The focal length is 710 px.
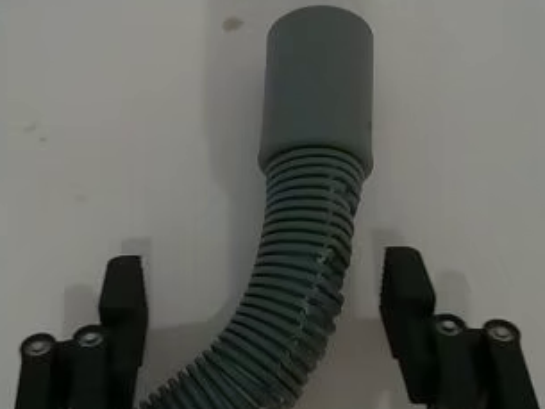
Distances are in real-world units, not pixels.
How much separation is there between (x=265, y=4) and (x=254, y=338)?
0.099 meters

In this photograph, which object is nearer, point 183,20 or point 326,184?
point 326,184

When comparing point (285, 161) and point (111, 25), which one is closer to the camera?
point (285, 161)

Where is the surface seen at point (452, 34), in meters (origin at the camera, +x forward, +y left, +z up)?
(0.201, -0.051, 0.048)

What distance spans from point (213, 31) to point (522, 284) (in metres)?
0.107

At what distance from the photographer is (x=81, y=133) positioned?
0.625 feet

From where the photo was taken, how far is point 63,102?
193 mm

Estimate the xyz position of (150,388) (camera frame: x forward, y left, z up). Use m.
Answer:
(0.172, 0.030, -0.045)

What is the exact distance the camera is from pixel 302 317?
150mm

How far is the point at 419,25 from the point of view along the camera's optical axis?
0.664ft

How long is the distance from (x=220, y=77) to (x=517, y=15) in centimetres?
8.7

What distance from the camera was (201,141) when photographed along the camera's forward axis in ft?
0.617

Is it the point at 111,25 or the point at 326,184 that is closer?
the point at 326,184

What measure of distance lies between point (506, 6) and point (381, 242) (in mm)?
81

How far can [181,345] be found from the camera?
0.171 meters

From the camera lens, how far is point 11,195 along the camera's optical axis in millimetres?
185

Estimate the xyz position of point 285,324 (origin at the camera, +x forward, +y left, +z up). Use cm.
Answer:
(15.2, -0.3, -2.6)

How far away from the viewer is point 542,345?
170mm

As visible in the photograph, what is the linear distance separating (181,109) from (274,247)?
0.195 feet

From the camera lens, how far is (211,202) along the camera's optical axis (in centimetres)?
18.2

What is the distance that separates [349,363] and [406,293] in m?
0.023
